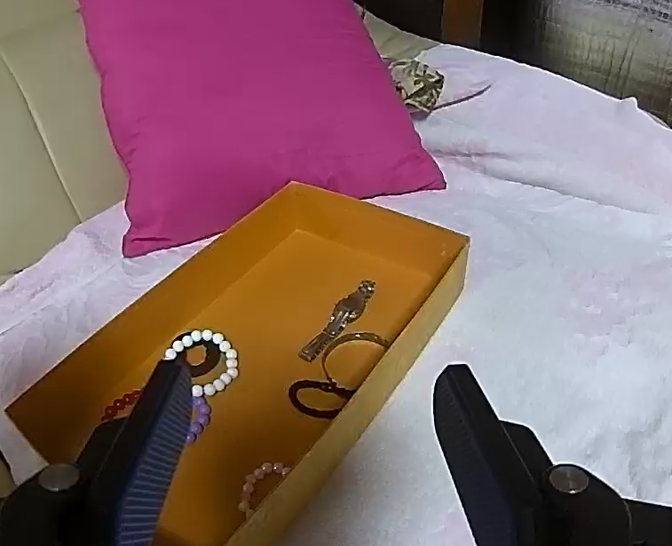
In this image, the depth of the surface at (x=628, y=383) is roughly 0.427 metres.
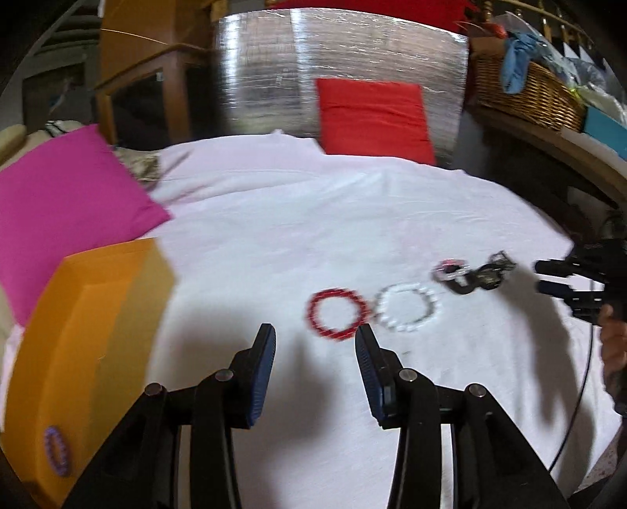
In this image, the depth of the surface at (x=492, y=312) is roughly 0.215 metres.
